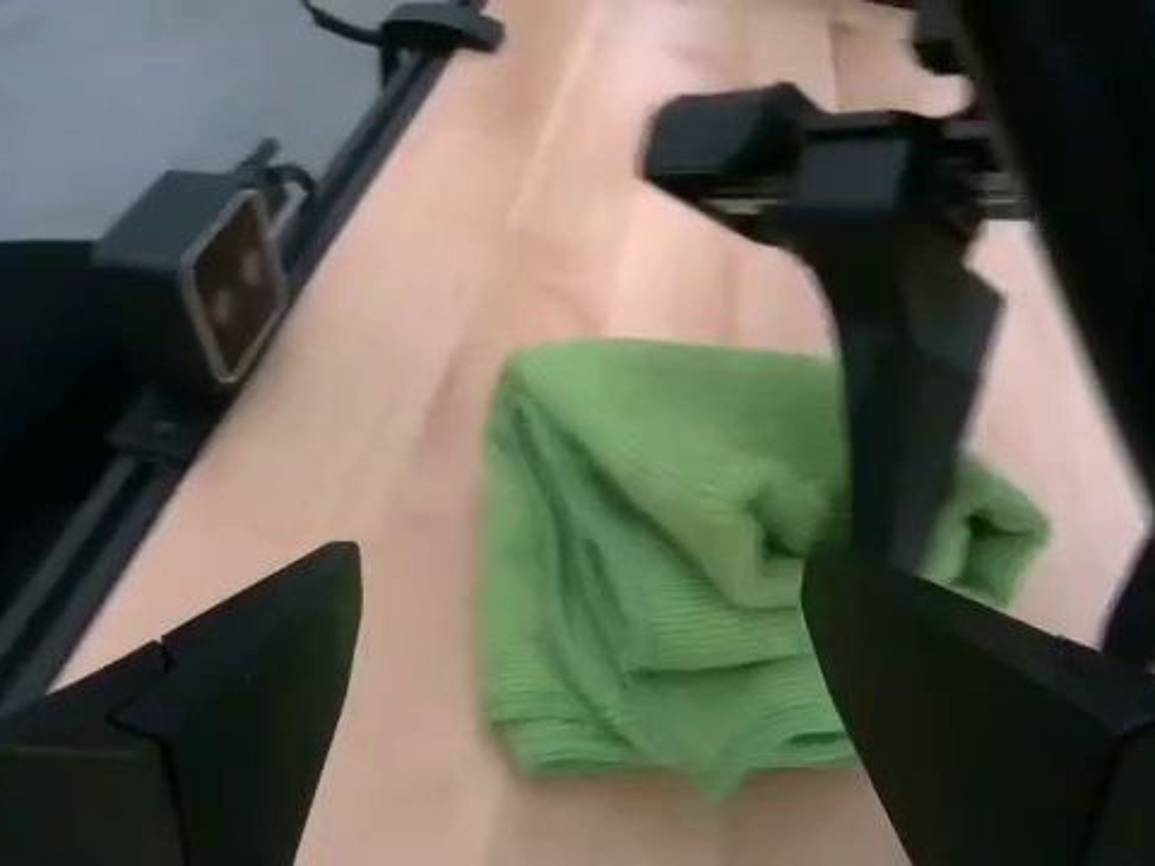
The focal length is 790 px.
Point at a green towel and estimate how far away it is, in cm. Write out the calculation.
Pixel: (662, 446)
Edges: (667, 345), (667, 766)
Apparent size = 766 - 345 = 421 px
Actual size ≈ 10.3 cm
Depth = focal length × actual size / apparent size = 790 × 10.3 / 421 = 19.3 cm
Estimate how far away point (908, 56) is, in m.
0.450
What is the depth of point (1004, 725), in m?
0.070
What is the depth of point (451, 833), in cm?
16.2
